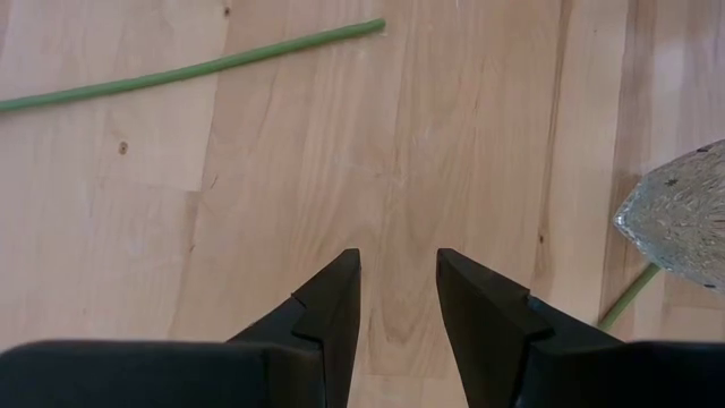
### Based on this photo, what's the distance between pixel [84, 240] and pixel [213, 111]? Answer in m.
roughly 0.086 meters

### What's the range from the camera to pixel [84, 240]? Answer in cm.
roughly 17.0 centimeters

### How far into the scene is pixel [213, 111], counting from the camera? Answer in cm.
roughly 18.3 centimeters

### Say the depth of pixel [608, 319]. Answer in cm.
roughly 22.2 centimeters

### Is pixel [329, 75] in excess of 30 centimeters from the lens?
no

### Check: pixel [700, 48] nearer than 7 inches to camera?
no

